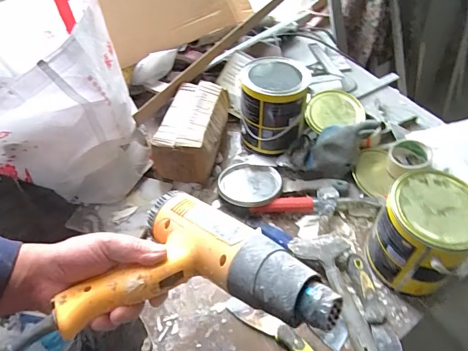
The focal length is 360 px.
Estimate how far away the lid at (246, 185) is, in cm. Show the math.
Opposite edges: (217, 185), (282, 185)
True size ~ 13.5 cm
Size in the image = 282 - 217 = 65 px
Distance = focal length * true size / size in the image = 360 * 13.5 / 65 = 74.8 cm
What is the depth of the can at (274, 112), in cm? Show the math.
Opposite edges: (274, 57), (274, 155)
True size ~ 21.8 cm
Size in the image = 155 - 57 = 98 px
Distance = focal length * true size / size in the image = 360 * 21.8 / 98 = 80.1 cm
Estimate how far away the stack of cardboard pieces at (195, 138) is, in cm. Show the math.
Opposite edges: (204, 81), (174, 181)
True size ~ 22.9 cm
Size in the image = sqrt((204 - 174)**2 + (181 - 81)**2) = 104 px
Distance = focal length * true size / size in the image = 360 * 22.9 / 104 = 79.3 cm
